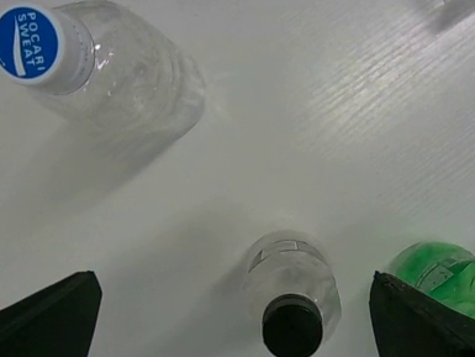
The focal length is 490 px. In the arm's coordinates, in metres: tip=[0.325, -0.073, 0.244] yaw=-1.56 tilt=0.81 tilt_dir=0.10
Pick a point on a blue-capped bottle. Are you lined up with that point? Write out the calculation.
Blue-capped bottle: pixel (89, 58)
Where the gripper would land if lowered vertically: (271, 228)
Offset right in the image ≈ -0.059 m
Offset up in the image ≈ 0.081 m
Image right, in the arm's axes = (cos(yaw), sin(yaw)) = (cos(-1.56), sin(-1.56)) = (0.011, -1.000)
Image up, in the arm's axes = (-sin(yaw), cos(yaw)) = (1.000, 0.011)
Move = offset right × image right + offset up × image up = -0.059 × (0.011, -1.000) + 0.081 × (1.000, 0.011) = (0.080, 0.060) m
New position = tip + move = (0.325, -0.073) + (0.080, 0.060) = (0.405, -0.013) m
Length of the move = √(0.080² + 0.060²) = 0.100 m
Lined up (within 0.02 m)? 0.100 ≥ 0.02, so no
